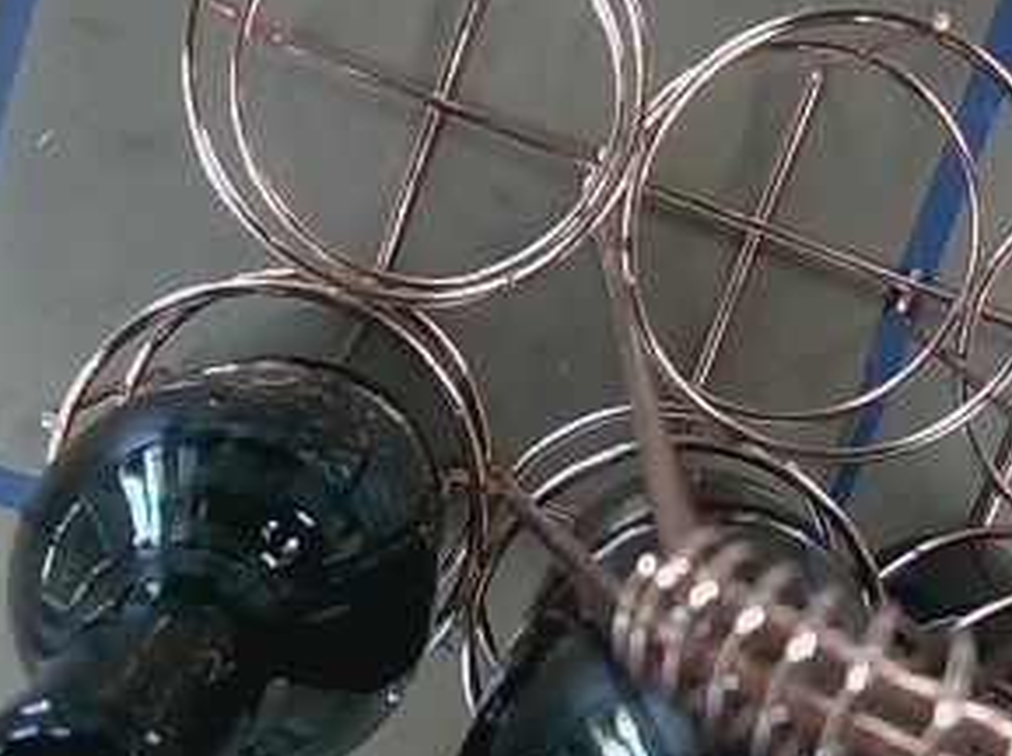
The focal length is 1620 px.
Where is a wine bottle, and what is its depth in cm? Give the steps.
Pixel: (225, 551)
Opposite edges: (11, 606), (390, 704)
Span in pixels = √((390 - 11)² + (704 - 606)²) = 391 px
Physical span ≈ 6.4 cm
Distance = focal length · physical span / span in pixels = 1620 · 6.4 / 391 = 26.5 cm
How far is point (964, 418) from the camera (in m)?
0.43
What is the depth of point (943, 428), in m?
0.43
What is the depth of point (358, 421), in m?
0.28
